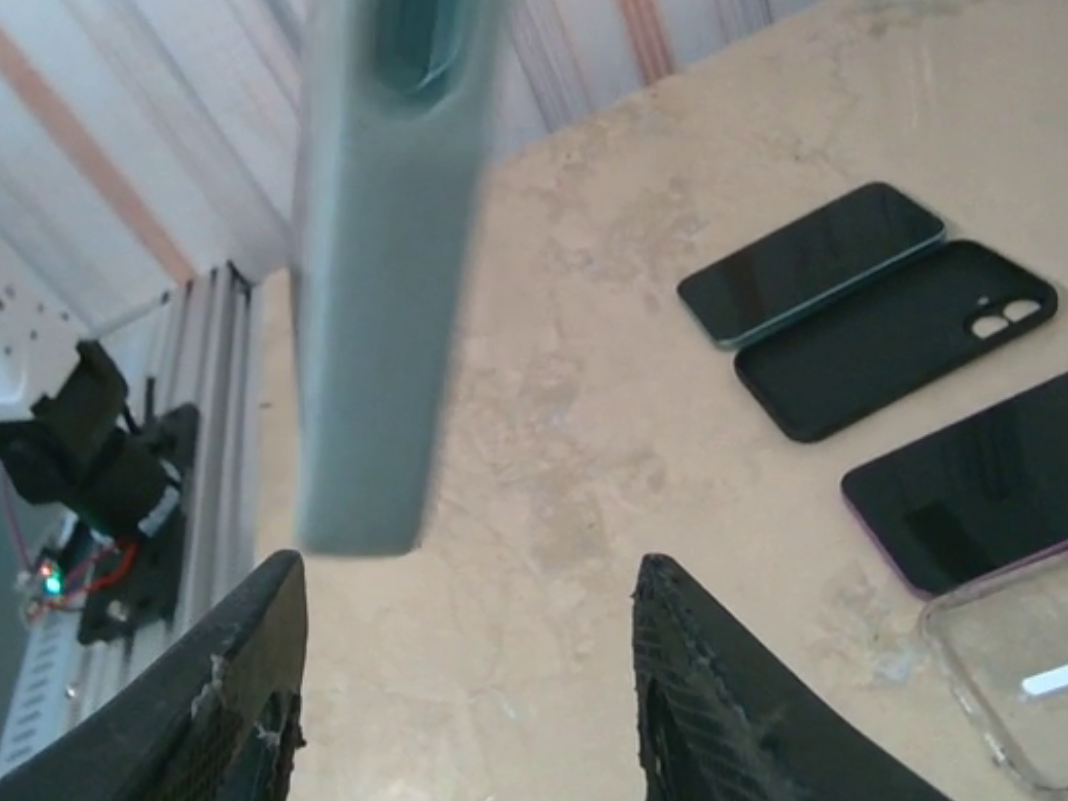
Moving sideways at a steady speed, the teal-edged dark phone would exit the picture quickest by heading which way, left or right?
right
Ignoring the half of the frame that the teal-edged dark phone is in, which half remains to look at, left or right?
left
